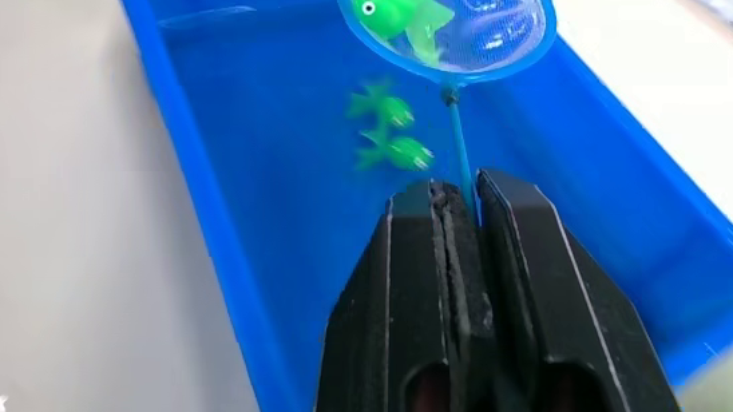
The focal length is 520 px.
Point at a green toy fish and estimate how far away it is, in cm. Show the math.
Pixel: (405, 153)
Edge pixels: (359, 150), (430, 151)
Size in pixels = sqrt((430 - 359)^2 + (151 - 150)^2) = 71 px
Actual size ≈ 3.5 cm
Depth = focal length * actual size / size in pixels = 520 * 3.5 / 71 = 25.6 cm
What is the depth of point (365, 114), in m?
0.269
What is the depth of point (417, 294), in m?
0.061
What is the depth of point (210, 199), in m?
0.180
